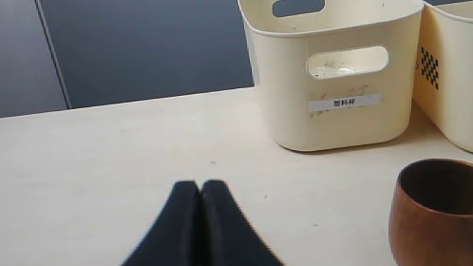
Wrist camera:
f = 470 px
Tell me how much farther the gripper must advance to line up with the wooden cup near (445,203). 0.217 m
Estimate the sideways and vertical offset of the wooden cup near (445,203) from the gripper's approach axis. 0.197 m right / 0.141 m down
